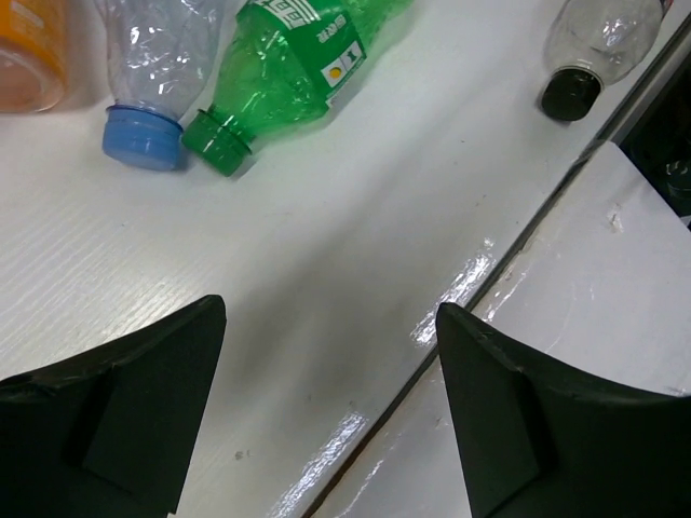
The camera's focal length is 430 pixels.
<question>In terms of distance from the camera, by what margin does the surface at x=398, y=264 exceed the surface at x=96, y=494 (mm)? Digits only.</question>
<answer>163</answer>
<question>From the camera, how far is the surface at x=235, y=390 (mm)? Digits only.</question>
<answer>211</answer>
<question>What is the range offset of the surface at x=609, y=276 behind the surface at x=185, y=343 (mm)? Digits only.</question>
<answer>158</answer>
<question>Could you tell me how far apart the surface at x=159, y=62 and the surface at x=235, y=390 really are (mm)? Digits only.</question>
<answer>159</answer>
<question>From this vantage point, how far off is the surface at x=159, y=62 (mm)? Digits only.</question>
<answer>192</answer>
